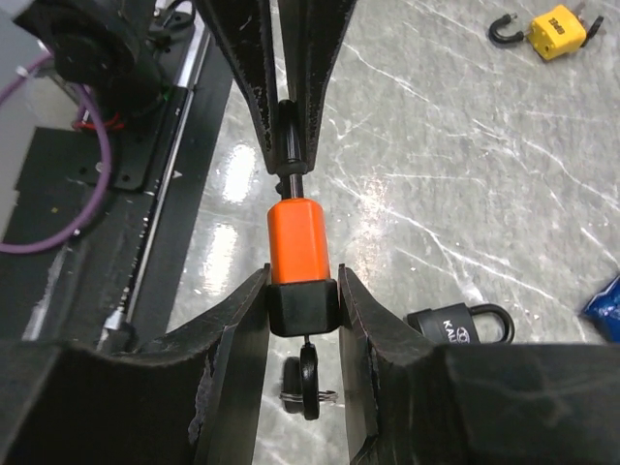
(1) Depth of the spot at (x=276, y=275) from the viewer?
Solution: 12.0 cm
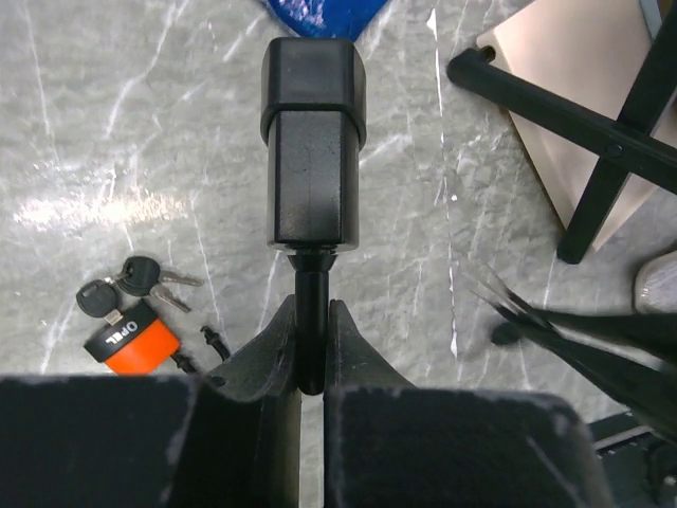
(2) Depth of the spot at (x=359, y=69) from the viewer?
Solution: 9.6 cm
